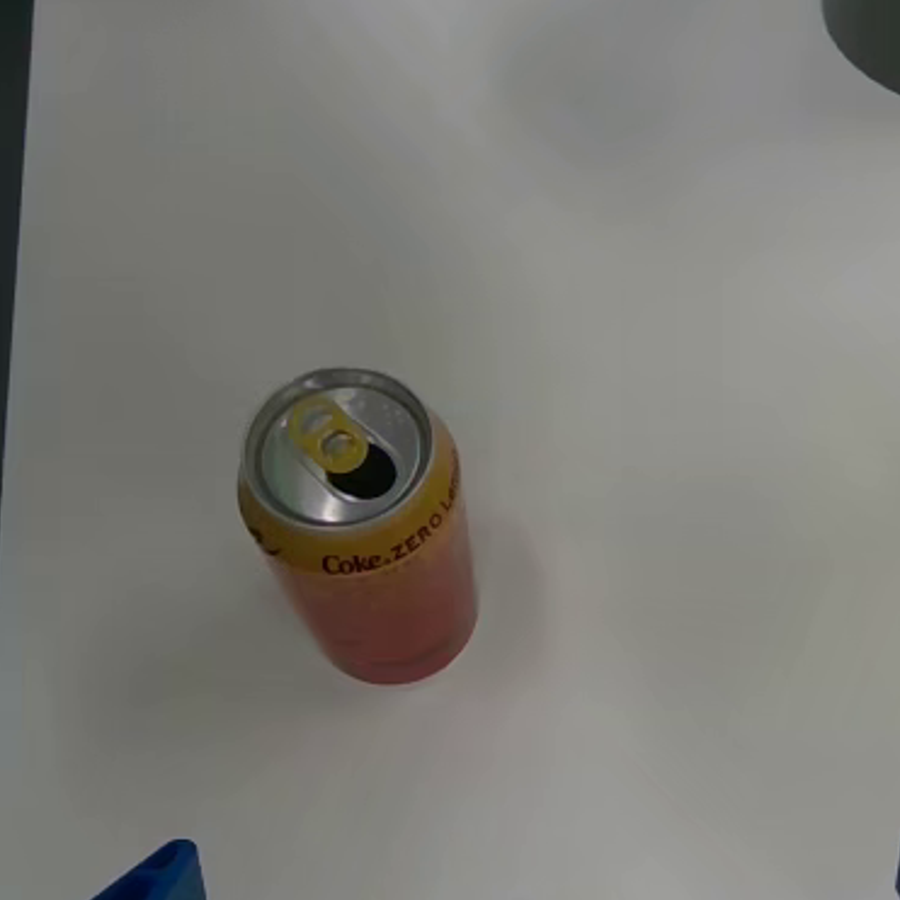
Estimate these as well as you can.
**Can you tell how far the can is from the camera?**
approx. 26.3 cm

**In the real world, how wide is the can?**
approx. 6.0 cm

